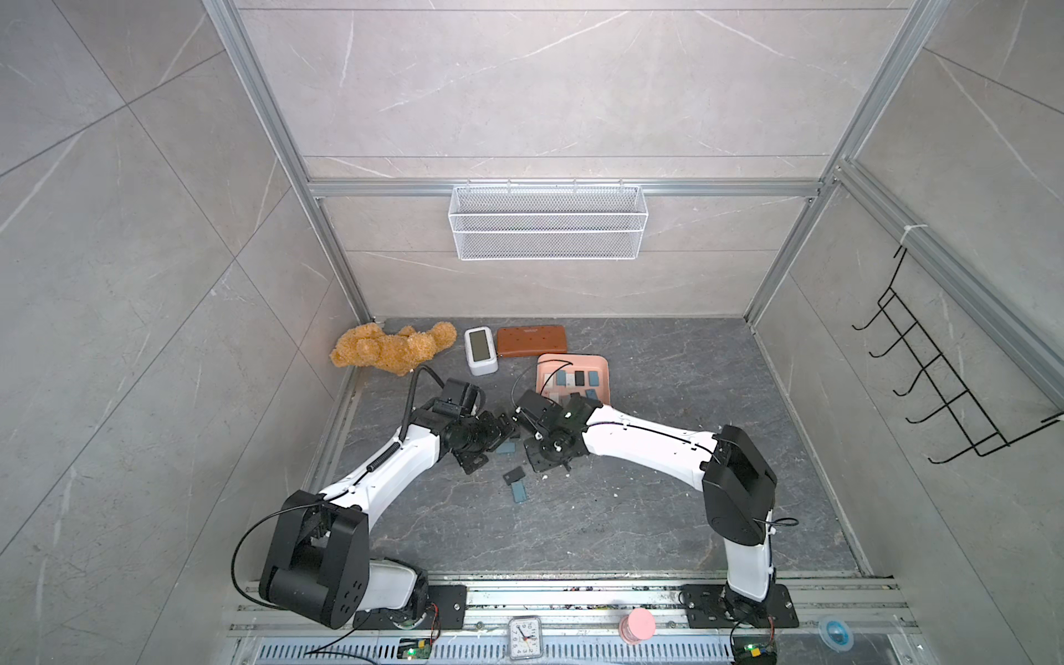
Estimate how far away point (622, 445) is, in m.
0.564
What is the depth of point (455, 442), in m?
0.662
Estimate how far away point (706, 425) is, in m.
1.007
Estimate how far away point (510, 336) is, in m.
1.160
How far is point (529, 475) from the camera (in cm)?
92.3
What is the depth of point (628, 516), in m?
0.866
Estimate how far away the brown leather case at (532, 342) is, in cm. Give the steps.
Opposite edges: (496, 342), (567, 342)
True size ≈ 20.3 cm
Size in the image = 567 - 496 = 71 px
Focal length ≈ 400 px
Depth = focal length · true size / size in the image = 400 · 20.3 / 71 = 114.4 cm
